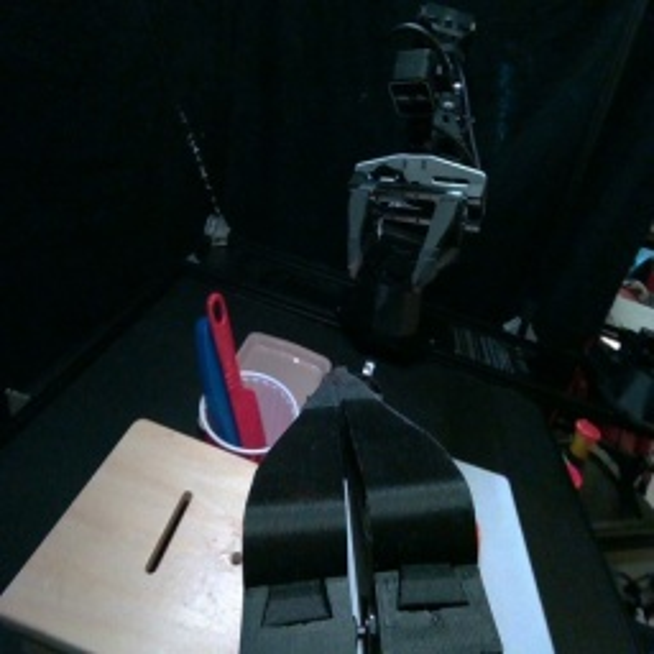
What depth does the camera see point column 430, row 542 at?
2.8 inches
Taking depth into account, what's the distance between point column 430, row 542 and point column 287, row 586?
1.0 inches
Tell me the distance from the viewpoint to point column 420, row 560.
2.8 inches
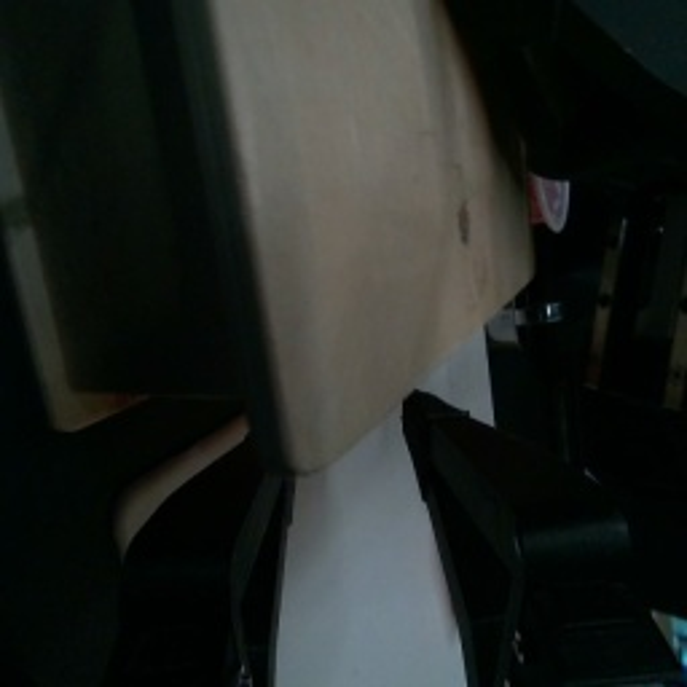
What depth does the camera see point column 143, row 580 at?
2.7 inches
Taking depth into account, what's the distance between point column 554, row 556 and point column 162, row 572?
2.6 inches
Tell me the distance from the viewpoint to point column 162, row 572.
2.7 inches
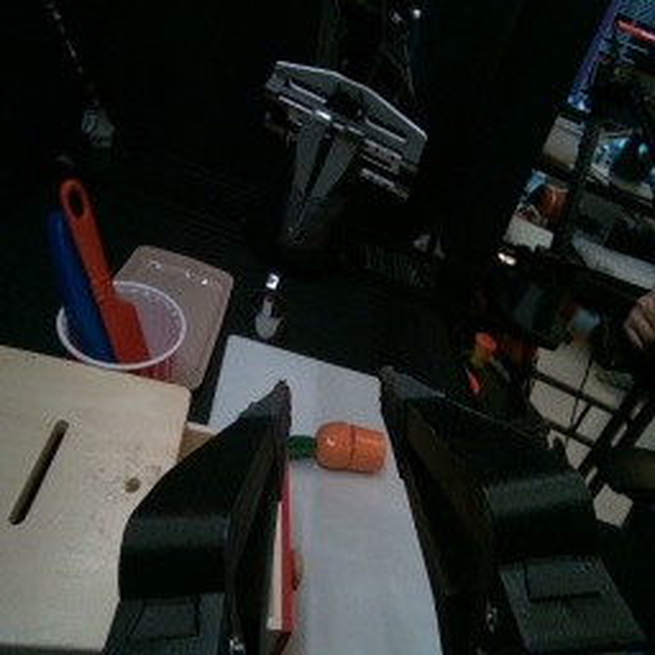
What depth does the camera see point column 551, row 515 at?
2.8 inches
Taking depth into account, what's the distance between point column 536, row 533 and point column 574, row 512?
0.3 inches
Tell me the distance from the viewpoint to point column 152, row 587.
2.7 inches
